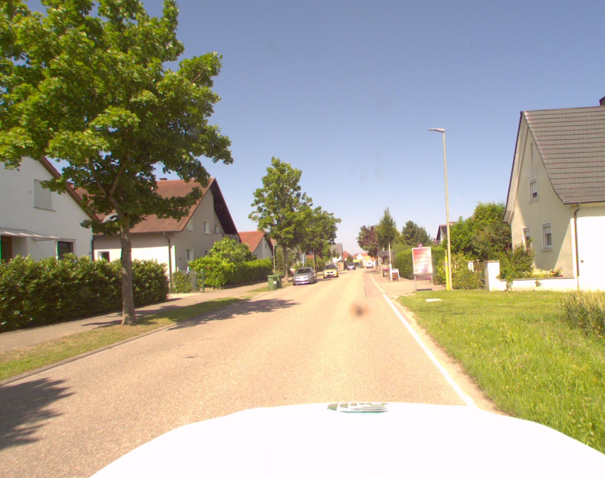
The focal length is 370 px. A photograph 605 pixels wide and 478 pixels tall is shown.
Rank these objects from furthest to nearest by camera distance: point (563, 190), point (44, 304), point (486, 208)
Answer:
point (486, 208), point (563, 190), point (44, 304)

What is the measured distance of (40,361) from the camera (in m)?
7.54

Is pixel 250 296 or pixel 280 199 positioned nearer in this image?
pixel 250 296

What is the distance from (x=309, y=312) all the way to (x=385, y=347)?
18.4ft

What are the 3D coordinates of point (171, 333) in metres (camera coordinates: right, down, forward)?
(-3.37, 2.47, 10.21)

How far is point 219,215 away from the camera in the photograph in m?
39.8

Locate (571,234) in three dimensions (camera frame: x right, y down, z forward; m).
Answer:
(12.87, -0.27, 16.19)

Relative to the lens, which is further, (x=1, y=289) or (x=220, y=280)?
(x=220, y=280)

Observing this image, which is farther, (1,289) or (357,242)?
(357,242)

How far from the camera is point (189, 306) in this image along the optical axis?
1715cm

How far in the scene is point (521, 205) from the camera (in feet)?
71.8

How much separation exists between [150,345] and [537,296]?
14.1 metres

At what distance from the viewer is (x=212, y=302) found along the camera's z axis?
18369mm

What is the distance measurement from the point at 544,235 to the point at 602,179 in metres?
3.87

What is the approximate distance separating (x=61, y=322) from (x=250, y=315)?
21.8ft

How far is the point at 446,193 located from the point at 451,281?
441cm

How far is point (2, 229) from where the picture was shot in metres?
17.7

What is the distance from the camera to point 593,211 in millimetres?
15938

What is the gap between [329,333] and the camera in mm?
8049

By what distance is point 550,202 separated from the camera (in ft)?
59.6

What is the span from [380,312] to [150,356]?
257 inches

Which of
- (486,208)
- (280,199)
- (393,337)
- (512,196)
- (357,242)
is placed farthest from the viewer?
(357,242)

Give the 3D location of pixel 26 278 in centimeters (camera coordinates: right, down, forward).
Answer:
(-842, 125, 1275)
